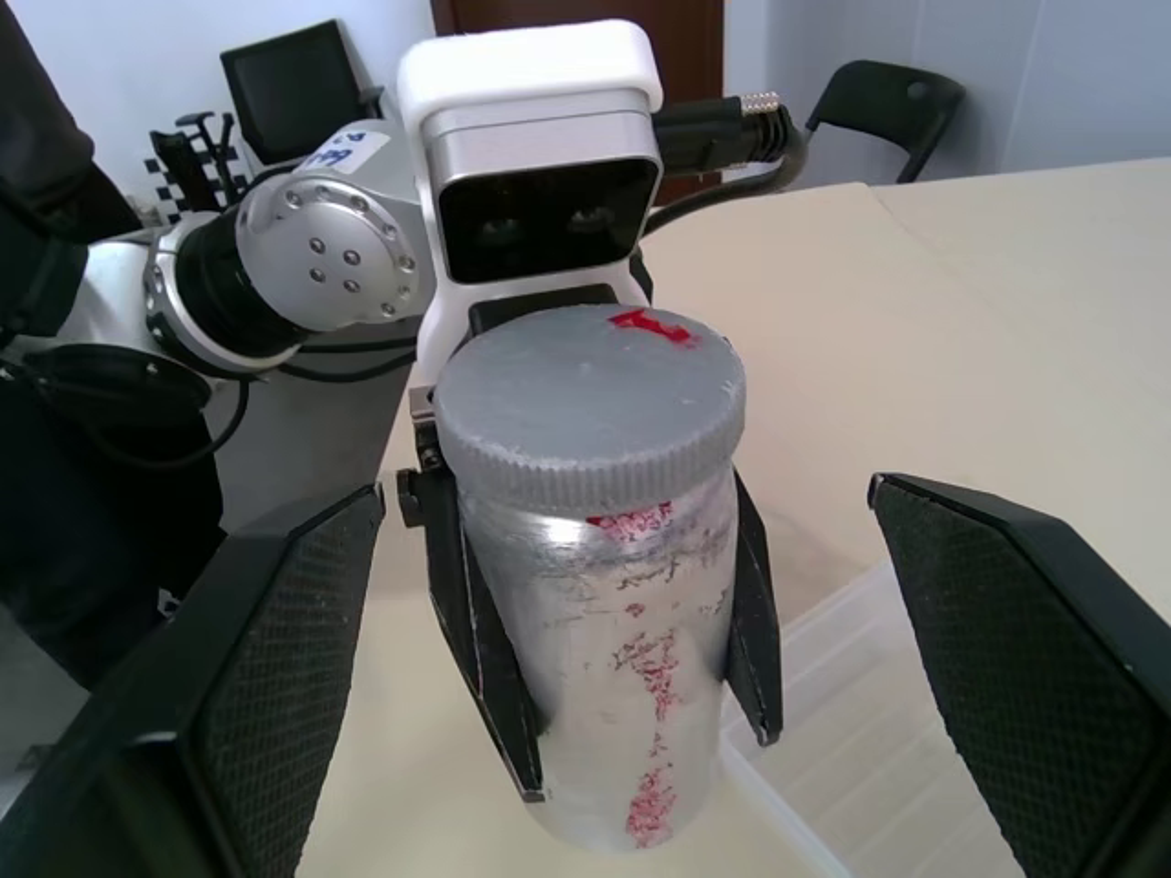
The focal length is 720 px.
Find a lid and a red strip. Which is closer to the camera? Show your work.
Lid: at (588, 410), depth ≈ 9.6 cm
Red strip: at (635, 319), depth ≈ 12.1 cm
Depths: 9.6 < 12.1
Answer: lid
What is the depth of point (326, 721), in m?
0.079
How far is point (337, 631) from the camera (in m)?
0.083
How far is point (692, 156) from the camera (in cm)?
14.4
